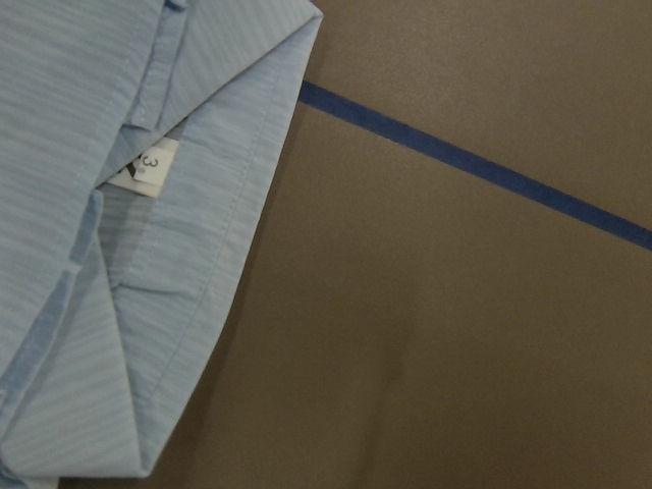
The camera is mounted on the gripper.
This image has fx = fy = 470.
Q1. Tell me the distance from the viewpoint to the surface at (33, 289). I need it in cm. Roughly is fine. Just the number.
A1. 17

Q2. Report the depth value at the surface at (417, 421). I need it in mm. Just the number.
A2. 210

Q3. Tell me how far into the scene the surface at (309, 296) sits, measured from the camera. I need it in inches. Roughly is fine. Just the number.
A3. 8

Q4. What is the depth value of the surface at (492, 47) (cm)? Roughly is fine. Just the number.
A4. 23

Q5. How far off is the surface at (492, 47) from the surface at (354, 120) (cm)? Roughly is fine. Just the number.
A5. 8

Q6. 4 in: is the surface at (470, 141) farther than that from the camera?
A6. yep

